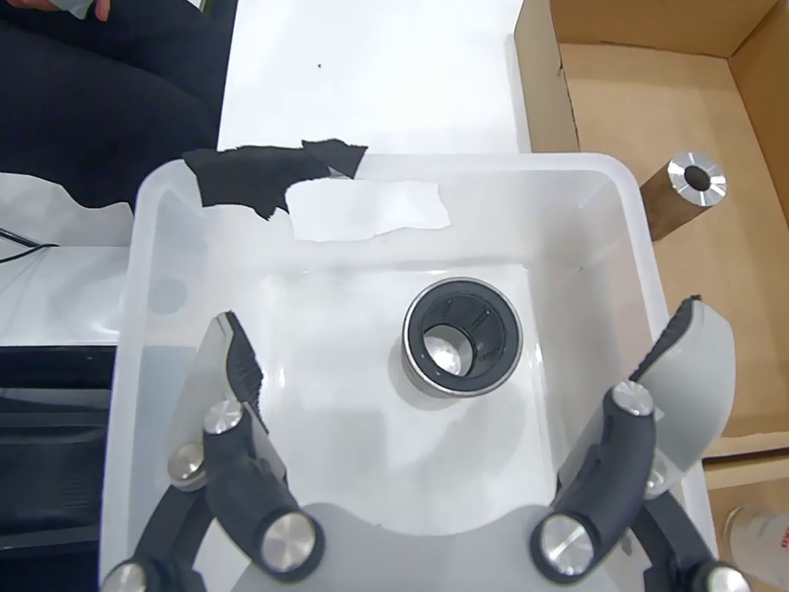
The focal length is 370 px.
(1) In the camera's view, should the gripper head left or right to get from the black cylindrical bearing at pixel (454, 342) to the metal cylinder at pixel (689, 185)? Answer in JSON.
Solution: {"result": "right"}
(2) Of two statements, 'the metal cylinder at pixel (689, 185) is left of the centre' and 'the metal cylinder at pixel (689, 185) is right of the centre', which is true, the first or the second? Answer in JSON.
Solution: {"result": "the second"}
